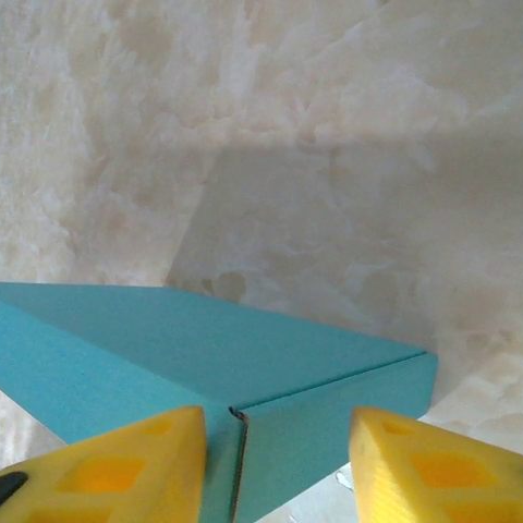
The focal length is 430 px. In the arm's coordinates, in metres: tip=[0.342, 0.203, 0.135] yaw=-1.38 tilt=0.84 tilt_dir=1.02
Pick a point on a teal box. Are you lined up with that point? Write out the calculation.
Teal box: pixel (95, 359)
Spot straight below the gripper: (454, 360)
Gap right in the image ≈ -0.063 m
Gap up in the image ≈ 0.010 m
Image right, in the arm's axes = (cos(yaw), sin(yaw)) = (cos(-1.38), sin(-1.38)) = (0.190, -0.982)
Image up, in the arm's axes = (-sin(yaw), cos(yaw)) = (0.982, 0.190)
Move = gap right × image right + gap up × image up = -0.063 × (0.190, -0.982) + 0.010 × (0.982, 0.190) = (-0.002, 0.064) m
Target = tip + move = (0.342, 0.203) + (-0.002, 0.064) = (0.340, 0.267) m
Length of the move = √((-0.002)² + 0.064²) = 0.064 m
Lined up (within 0.02 m)? 0.064 ≥ 0.02, so no
